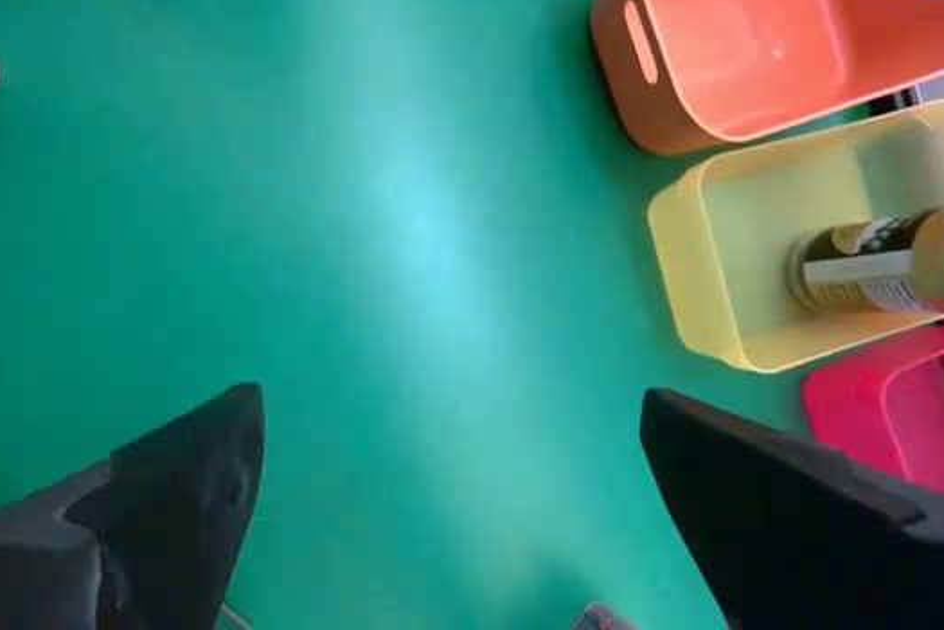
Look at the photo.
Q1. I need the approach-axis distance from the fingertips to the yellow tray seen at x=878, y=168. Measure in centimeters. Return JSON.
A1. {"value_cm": 31.1}

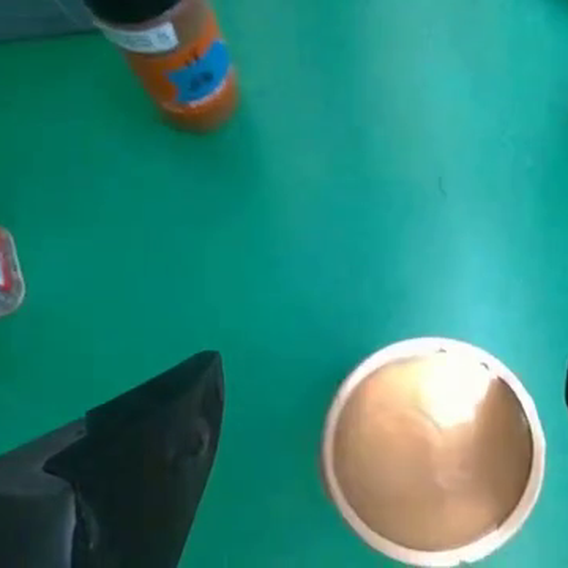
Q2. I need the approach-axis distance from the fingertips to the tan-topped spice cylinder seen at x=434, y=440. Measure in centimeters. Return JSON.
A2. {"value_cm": 1.8}

